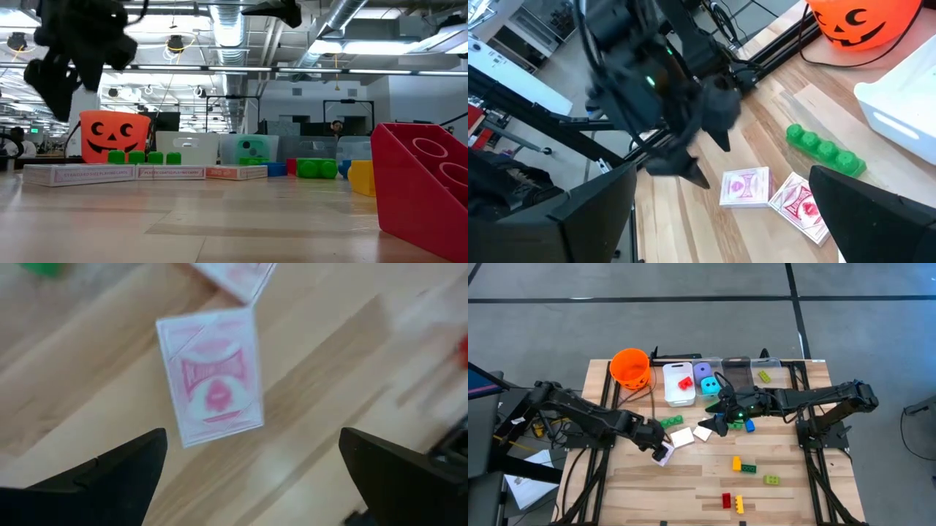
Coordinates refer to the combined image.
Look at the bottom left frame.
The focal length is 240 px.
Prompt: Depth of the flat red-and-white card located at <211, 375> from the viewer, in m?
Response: Approximately 0.165 m.

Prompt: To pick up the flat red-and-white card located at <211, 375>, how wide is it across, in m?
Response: My estimate is 0.065 m.

